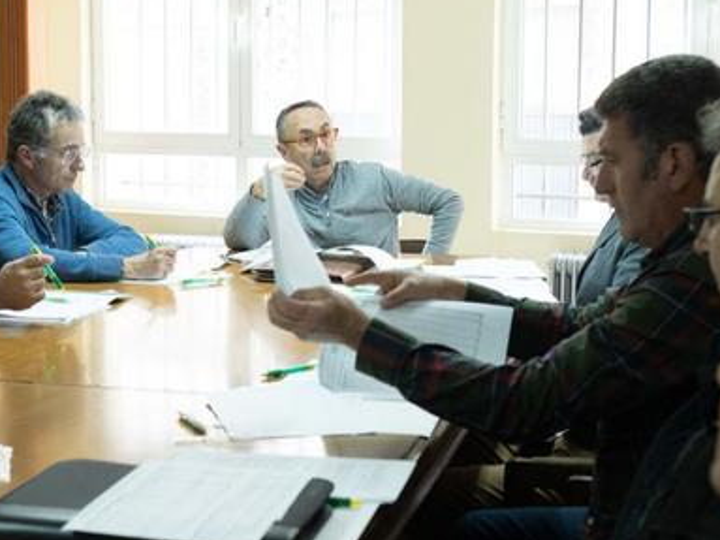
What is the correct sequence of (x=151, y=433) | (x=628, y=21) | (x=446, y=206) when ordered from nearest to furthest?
(x=151, y=433) < (x=446, y=206) < (x=628, y=21)

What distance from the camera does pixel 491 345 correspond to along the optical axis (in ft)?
7.40

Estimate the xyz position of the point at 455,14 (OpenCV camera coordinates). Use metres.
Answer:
(0.43, -1.16, 6.25)

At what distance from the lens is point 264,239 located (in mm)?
4760

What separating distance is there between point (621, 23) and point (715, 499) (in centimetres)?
504

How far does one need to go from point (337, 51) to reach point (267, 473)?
505 centimetres

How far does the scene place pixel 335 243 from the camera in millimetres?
4722

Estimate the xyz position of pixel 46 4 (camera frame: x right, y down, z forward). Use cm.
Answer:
(-164, -138, 704)

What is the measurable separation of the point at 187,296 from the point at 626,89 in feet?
6.38

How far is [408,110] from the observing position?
637cm

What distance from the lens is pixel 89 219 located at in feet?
14.7

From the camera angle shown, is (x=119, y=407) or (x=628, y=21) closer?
(x=119, y=407)

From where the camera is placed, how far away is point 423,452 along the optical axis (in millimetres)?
2042

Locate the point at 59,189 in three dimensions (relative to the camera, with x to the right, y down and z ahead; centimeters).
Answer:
(-94, -25, 420)

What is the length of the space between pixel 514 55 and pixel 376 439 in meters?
4.47

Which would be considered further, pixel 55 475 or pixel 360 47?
pixel 360 47

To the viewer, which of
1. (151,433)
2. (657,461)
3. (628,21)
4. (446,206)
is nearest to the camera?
(657,461)

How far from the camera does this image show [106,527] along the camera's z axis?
1522 mm

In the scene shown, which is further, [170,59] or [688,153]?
[170,59]

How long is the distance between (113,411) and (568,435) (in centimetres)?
135

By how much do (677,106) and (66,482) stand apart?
95 cm

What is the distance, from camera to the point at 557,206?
6.44m

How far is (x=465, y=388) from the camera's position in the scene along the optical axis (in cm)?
185
